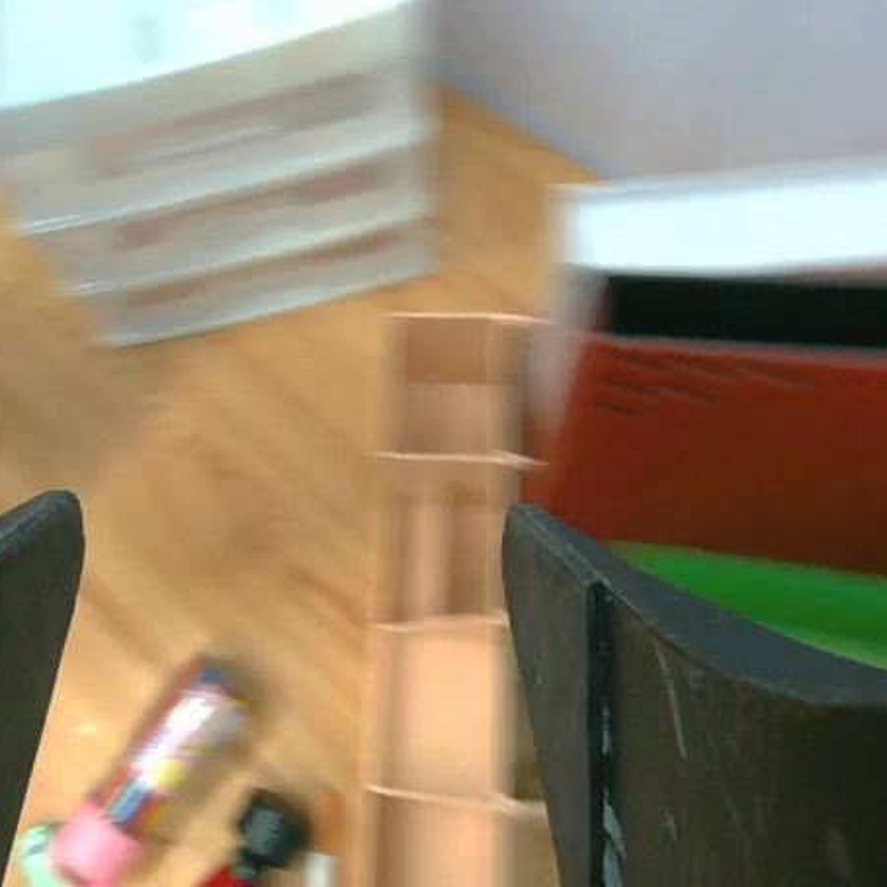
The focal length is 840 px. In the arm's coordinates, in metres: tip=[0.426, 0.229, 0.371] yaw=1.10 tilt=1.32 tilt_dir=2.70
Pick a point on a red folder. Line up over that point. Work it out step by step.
Red folder: at (850, 458)
Spot straight below the gripper: (387, 711)
Offset right in the image ≈ 0.140 m
Offset up in the image ≈ 0.039 m
Image right, in the arm's axes = (cos(yaw), sin(yaw)) = (cos(1.10), sin(1.10)) = (0.454, 0.891)
Image up, in the arm's axes = (-sin(yaw), cos(yaw)) = (-0.891, 0.454)
Move = offset right * image right + offset up * image up = 0.140 * (0.454, 0.891) + 0.039 * (-0.891, 0.454) = (0.029, 0.142) m
Target = tip + move = (0.426, 0.229) + (0.029, 0.142) = (0.455, 0.371) m
Distance to move = sqrt(0.029^2 + 0.142^2) = 0.145 m
Lined up before the move (within 0.02 m)? 0.145 >= 0.02, so no
